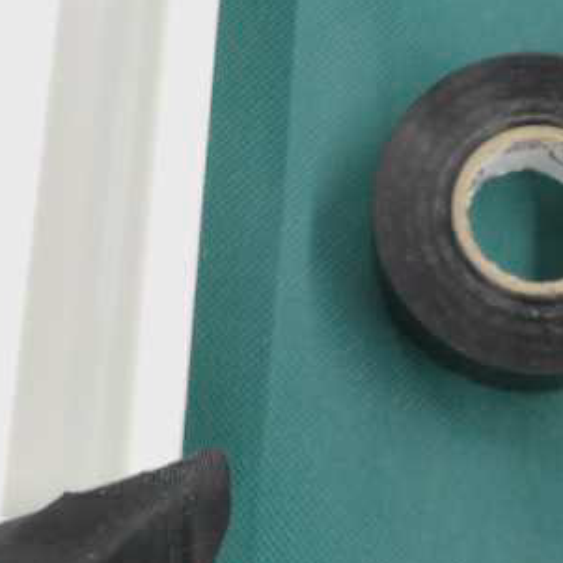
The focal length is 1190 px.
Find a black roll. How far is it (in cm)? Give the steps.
Pixel: (552, 114)
Edge pixels: (540, 54), (540, 377)
Apparent size = 377 - 54 = 323 px
Physical size ≈ 7.0 cm
Distance from the camera = focal length × physical size / apparent size = 1190 × 7.0 / 323 = 25.8 cm
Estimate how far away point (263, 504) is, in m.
0.250
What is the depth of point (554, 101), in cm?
25.2
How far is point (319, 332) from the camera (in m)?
0.257
